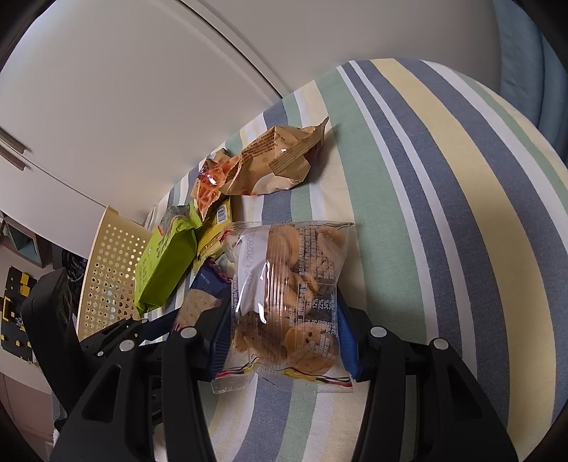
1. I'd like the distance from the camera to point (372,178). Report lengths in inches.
around 5.6 inches
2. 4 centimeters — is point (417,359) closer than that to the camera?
no
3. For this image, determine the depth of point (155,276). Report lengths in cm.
around 20.7 centimeters
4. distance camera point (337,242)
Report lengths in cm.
around 11.3 centimeters
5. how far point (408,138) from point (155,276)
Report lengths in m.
around 0.271 meters
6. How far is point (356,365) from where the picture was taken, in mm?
around 67 millimeters
